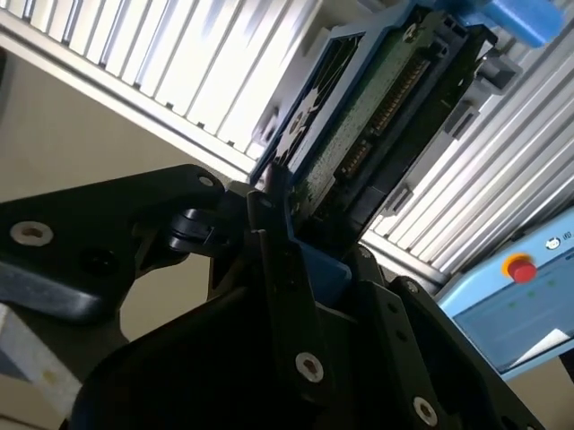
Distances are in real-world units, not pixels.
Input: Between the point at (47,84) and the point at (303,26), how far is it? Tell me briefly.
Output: roughly 118.0 cm
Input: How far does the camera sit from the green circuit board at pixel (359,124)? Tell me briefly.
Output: Estimated at 12.4 cm.
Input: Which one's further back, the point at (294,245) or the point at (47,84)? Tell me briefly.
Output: The point at (47,84) is further.
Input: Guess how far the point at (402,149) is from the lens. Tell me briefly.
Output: I'd say 11.9 cm.
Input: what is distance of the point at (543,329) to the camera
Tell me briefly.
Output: That's 49.9 cm.
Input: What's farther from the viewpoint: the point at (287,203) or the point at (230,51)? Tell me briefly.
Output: The point at (230,51) is deeper.
